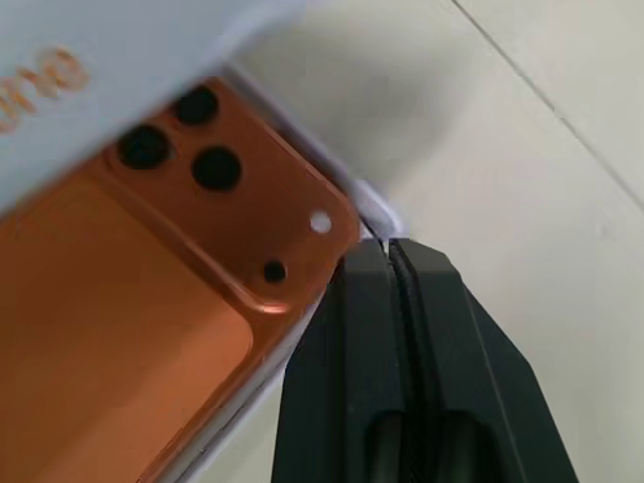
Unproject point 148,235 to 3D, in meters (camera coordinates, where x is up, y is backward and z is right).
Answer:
(0.002, -0.147, -0.049)

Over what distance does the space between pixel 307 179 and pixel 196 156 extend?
34 mm

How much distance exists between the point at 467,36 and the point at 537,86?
0.122ft

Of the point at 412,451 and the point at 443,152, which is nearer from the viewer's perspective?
the point at 412,451

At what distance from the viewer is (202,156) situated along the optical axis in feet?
0.493

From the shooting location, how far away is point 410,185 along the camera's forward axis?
18.7cm

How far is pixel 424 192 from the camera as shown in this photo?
0.618 ft

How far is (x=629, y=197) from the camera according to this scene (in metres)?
0.212

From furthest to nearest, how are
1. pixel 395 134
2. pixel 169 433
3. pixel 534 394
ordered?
pixel 395 134 > pixel 169 433 > pixel 534 394

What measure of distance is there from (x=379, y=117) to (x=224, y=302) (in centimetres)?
9.2

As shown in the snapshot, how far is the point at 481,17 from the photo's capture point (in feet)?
0.710

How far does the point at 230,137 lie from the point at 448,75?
0.335 feet

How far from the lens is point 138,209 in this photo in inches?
5.74

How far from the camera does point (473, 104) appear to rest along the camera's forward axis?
0.204 meters

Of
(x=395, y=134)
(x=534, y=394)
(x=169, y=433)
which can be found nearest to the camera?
(x=534, y=394)

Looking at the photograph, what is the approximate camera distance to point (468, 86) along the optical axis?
8.11 inches

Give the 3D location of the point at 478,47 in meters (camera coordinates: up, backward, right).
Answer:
(0.083, -0.212, 0.067)

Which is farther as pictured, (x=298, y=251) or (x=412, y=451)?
(x=298, y=251)

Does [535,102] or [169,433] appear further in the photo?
[535,102]

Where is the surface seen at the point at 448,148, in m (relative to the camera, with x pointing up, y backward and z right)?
(0.036, -0.196, 0.050)

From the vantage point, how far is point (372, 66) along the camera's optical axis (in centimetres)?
19.6

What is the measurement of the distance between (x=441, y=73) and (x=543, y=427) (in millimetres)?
173

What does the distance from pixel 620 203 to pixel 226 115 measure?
0.166 meters
